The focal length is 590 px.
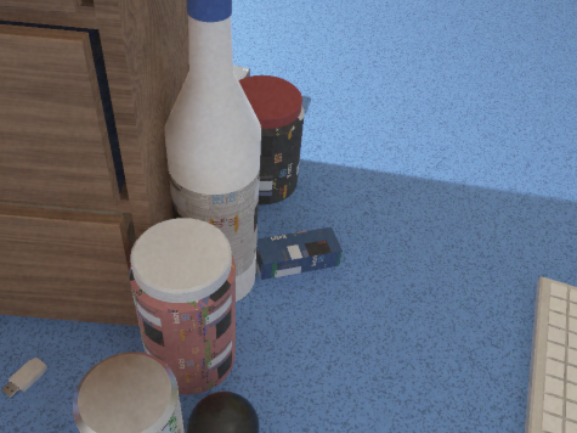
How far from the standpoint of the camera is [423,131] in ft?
2.617

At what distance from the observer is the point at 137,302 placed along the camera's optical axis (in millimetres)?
434

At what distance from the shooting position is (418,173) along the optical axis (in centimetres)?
73.7

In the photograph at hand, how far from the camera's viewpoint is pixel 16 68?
0.351m

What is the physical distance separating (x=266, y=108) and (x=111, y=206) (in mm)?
226

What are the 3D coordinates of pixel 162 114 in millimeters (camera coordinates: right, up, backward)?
(-99, 79, -465)

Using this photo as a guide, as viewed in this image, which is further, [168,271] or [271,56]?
[271,56]

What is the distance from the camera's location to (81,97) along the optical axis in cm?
36.3

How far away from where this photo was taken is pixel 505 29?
3.335 feet

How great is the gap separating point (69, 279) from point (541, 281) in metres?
0.459

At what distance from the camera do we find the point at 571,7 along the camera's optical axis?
1.094 m

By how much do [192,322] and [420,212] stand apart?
1.155 feet

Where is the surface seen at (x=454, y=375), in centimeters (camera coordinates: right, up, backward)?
(15.3, -14.6, -54.1)

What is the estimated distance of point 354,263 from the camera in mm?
628

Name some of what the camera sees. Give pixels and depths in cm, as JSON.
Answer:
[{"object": "can", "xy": [133, 428], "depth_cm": 36.3}, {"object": "ball", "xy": [222, 429], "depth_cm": 43.6}, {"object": "box", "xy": [297, 253], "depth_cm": 59.8}]

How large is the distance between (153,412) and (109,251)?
145 millimetres
